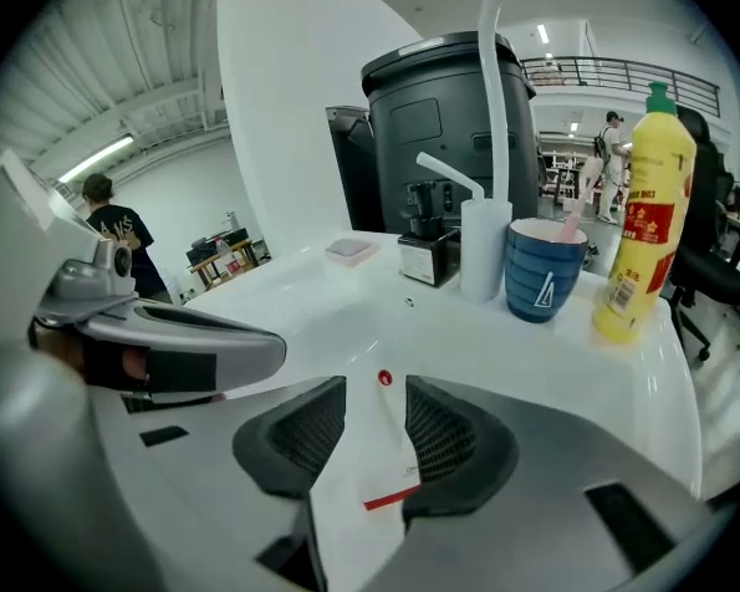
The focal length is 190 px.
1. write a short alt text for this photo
wide-angle view of a robot gripper over a white basin with toiletry-style items along its edge.
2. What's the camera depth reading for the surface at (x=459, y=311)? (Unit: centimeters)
Roughly 22.2 centimeters
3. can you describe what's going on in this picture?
a gripper with two dark, textured fingertips is reaching over a glossy white basin. various items are lined up along the far edge, with a big dark bin standing behind them. it's a large indoor space with a railed upper level, and a couple of people are in the background.
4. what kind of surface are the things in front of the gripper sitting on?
a glossy white sink or basin
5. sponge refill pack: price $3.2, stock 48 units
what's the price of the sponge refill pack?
the sponge refill pack costs $3.2.
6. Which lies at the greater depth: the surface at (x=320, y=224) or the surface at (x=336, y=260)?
The surface at (x=320, y=224)
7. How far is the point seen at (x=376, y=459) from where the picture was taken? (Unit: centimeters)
Roughly 21.2 centimeters
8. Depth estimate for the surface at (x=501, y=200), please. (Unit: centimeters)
Roughly 14.9 centimeters
